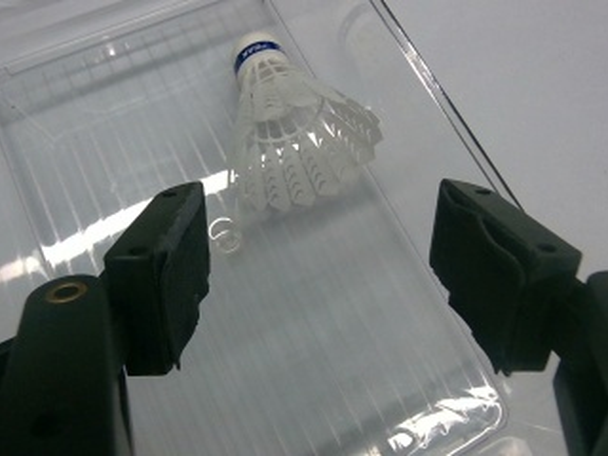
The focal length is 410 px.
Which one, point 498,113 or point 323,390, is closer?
point 323,390

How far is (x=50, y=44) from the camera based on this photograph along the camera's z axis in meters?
0.208

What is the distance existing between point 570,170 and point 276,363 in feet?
0.590

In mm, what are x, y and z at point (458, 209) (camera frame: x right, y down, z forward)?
(35, -4, 95)

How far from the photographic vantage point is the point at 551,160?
0.218 metres

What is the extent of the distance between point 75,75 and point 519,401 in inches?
10.32

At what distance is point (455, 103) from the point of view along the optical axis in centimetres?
22.2

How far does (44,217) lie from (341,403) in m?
0.155

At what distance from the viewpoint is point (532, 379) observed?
186mm

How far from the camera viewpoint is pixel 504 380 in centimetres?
18.5

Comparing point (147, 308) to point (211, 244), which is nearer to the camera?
point (147, 308)

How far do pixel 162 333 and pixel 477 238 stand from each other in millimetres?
68

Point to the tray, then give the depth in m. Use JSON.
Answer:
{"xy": [312, 303], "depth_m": 0.184}

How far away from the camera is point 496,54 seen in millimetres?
234

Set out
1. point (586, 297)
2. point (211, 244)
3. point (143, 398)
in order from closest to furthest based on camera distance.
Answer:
1. point (586, 297)
2. point (143, 398)
3. point (211, 244)

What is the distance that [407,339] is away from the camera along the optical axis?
0.184 metres

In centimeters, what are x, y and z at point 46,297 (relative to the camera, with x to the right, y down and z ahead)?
(-4.5, 1.2, 7.1)

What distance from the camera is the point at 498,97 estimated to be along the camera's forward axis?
0.740 ft
